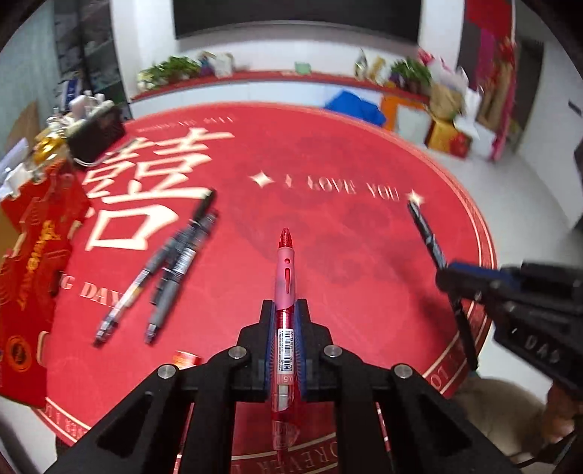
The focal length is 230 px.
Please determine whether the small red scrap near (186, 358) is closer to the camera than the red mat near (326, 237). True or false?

true

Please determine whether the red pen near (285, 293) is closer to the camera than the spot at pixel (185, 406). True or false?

false

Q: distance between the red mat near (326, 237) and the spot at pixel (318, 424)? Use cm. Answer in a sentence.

The segment joining the red mat near (326, 237) and the spot at pixel (318, 424) has a length of 15.9 centimeters.

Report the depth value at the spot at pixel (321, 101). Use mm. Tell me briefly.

The depth of the spot at pixel (321, 101) is 1461 millimeters.

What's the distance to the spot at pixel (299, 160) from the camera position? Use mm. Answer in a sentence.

The distance between the lens and the spot at pixel (299, 160) is 303 millimeters.

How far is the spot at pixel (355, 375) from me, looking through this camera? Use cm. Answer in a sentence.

From the lens, the spot at pixel (355, 375) is about 6.3 centimeters away.

